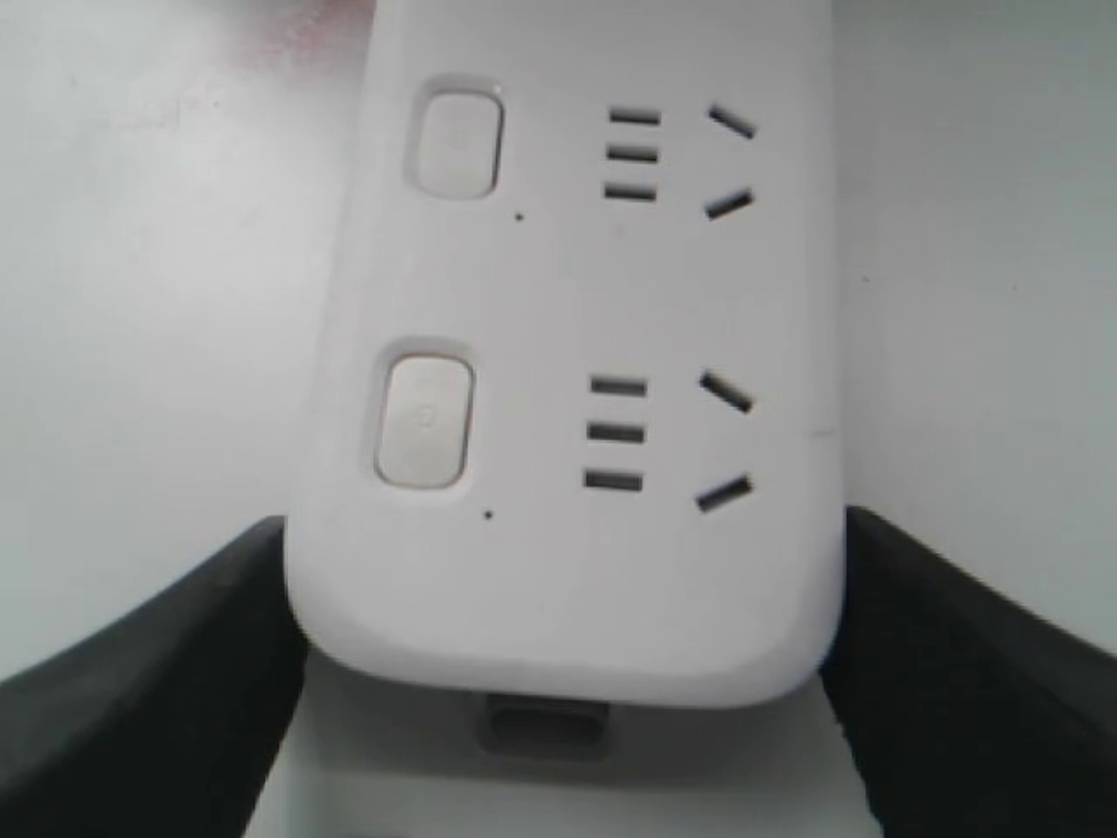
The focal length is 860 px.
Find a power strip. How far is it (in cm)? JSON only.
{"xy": [576, 559], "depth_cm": 9.5}
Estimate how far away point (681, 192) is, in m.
0.11
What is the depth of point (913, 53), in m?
0.17
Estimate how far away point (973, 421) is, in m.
0.14
